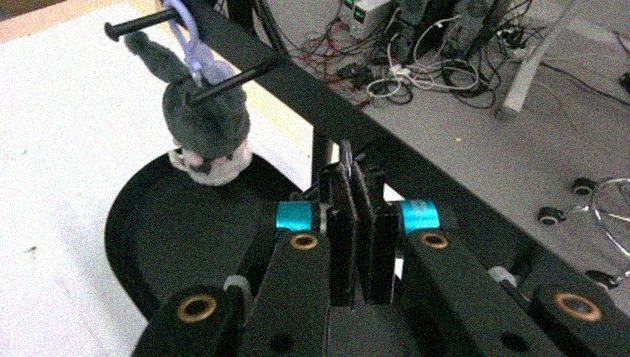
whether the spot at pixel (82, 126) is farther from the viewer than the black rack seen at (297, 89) yes
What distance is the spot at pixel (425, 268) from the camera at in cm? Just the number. 6.1
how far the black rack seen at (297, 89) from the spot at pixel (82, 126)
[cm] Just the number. 32.1
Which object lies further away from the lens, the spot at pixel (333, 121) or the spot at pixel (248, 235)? spot at pixel (248, 235)
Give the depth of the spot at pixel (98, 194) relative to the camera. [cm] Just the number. 30.8
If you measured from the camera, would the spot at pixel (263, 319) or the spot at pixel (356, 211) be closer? spot at pixel (263, 319)
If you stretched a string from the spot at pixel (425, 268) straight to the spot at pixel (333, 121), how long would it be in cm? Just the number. 8.8
